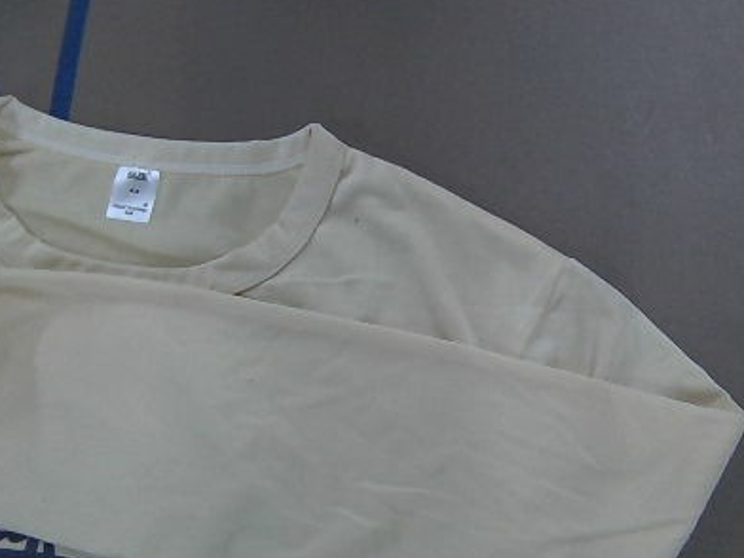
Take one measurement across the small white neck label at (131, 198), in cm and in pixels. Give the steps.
Actual span ≈ 2.6 cm
Edge pixels: (127, 221), (138, 167)
Apparent span = sqrt((138 - 127)^2 + (221 - 167)^2) = 55 px
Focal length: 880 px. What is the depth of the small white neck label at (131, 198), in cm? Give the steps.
Distance = focal length * actual span / apparent span = 880 * 2.6 / 55 = 41.6 cm
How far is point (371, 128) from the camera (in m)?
0.406
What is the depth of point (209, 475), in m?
0.375
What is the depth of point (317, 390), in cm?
38.0
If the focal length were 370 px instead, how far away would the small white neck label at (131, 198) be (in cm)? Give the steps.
Distance = focal length * actual span / apparent span = 370 * 2.6 / 55 = 17.5 cm
